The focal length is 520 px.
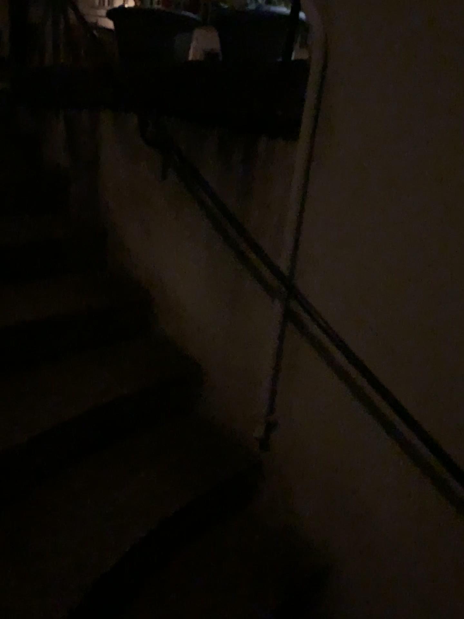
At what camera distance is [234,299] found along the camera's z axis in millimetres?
1687

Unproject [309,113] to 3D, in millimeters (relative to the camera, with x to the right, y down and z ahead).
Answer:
(201, -486, 1336)

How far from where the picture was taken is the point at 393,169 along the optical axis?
3.95 ft

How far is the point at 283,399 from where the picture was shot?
1.59 metres

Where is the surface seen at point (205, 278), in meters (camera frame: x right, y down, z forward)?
(-0.09, -0.08, 1.77)

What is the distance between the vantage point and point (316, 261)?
1412 millimetres

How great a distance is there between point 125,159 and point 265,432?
115cm

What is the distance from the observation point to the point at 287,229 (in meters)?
1.46

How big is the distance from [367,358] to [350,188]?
0.43m

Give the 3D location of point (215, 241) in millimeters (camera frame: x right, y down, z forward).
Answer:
(-53, -200, 1705)

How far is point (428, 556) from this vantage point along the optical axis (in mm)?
1301

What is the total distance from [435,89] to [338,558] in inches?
50.3

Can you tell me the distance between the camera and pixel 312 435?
60.2 inches

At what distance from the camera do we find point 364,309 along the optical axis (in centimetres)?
133

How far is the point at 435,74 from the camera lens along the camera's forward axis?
3.61 feet

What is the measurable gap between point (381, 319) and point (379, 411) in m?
0.24

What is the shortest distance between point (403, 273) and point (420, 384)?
0.27m
